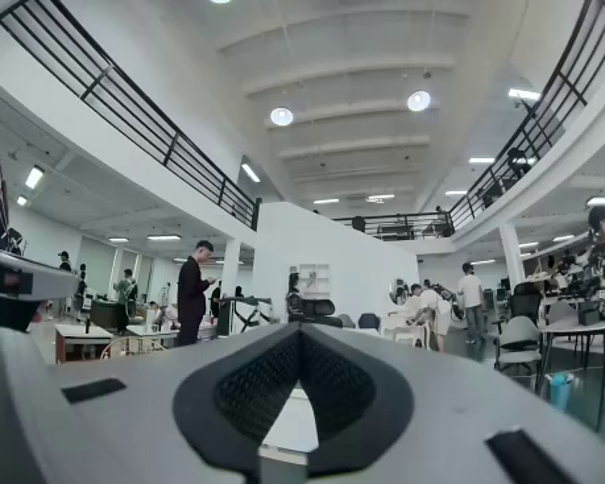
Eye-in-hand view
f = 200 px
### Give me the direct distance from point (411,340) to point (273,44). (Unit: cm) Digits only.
721.2

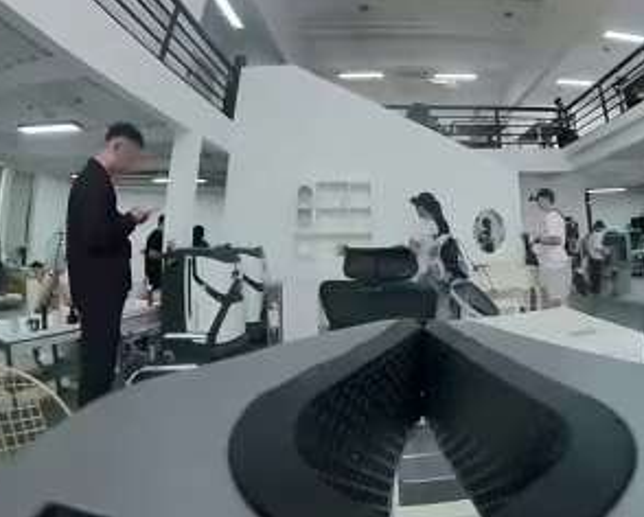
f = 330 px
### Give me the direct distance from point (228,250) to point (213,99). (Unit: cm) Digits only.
265.5

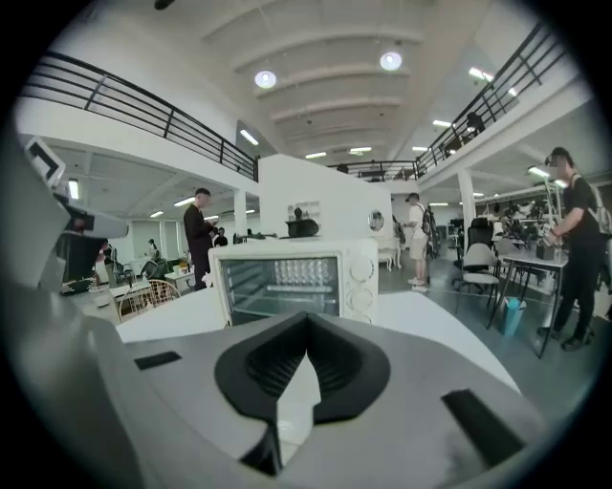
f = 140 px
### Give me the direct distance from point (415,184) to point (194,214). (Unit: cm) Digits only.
667.1

